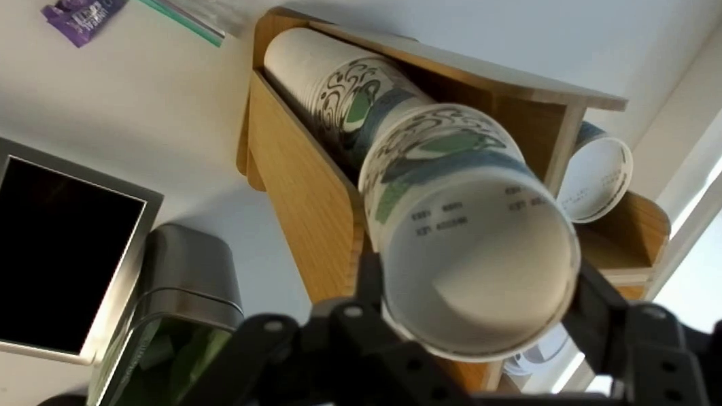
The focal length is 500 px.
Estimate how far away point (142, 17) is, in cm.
57.3
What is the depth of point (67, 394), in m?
0.75
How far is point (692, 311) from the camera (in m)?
0.93
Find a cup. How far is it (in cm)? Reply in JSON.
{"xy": [596, 180], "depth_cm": 33.9}
